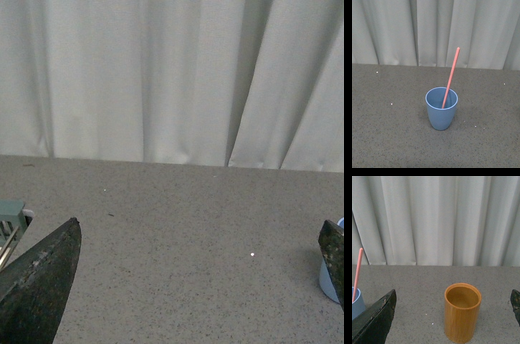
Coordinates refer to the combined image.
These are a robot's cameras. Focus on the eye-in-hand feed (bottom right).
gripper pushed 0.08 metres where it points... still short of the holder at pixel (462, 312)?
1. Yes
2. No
1
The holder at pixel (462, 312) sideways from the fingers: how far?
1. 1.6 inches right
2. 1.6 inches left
1
